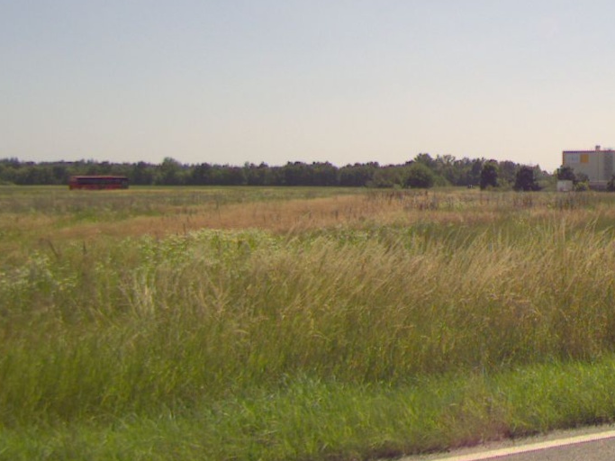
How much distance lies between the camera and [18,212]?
136 ft

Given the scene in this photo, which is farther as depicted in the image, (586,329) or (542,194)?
(542,194)

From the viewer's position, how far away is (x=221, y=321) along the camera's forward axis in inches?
344

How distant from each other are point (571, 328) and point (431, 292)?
150 cm

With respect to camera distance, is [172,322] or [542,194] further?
[542,194]

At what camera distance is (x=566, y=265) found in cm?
793

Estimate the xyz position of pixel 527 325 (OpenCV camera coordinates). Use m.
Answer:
(2.02, 0.86, 8.07)

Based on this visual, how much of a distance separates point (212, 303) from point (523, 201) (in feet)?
119

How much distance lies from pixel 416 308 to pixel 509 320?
0.95m

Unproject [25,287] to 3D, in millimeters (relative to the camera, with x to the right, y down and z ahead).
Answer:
(-3687, 711, 13661)

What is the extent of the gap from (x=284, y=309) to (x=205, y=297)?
87cm

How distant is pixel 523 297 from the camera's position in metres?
8.20

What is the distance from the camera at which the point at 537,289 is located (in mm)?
8216

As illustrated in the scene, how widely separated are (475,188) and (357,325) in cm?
4304

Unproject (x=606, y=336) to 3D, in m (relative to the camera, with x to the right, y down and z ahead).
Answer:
(2.86, 1.01, 8.25)

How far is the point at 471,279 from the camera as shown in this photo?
7959mm

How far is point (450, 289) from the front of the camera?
29.4 feet

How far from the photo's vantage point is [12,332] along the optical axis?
1033 centimetres

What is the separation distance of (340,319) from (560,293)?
80.1 inches

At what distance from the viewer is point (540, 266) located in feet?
30.2
